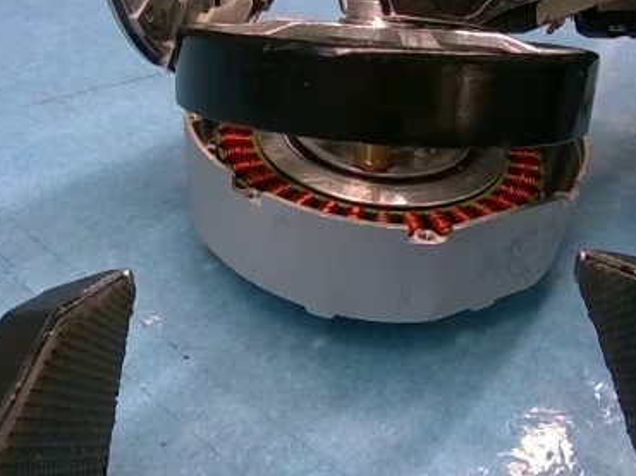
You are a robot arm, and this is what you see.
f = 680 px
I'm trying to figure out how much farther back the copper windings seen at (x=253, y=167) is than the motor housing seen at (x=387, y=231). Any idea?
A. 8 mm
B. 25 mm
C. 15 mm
B.
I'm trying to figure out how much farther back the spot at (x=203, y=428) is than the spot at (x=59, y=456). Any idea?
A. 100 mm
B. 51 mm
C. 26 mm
B.
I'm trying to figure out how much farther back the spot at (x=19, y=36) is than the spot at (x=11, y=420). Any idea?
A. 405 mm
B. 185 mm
B.
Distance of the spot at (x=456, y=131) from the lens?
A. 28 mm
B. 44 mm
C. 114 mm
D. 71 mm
C.
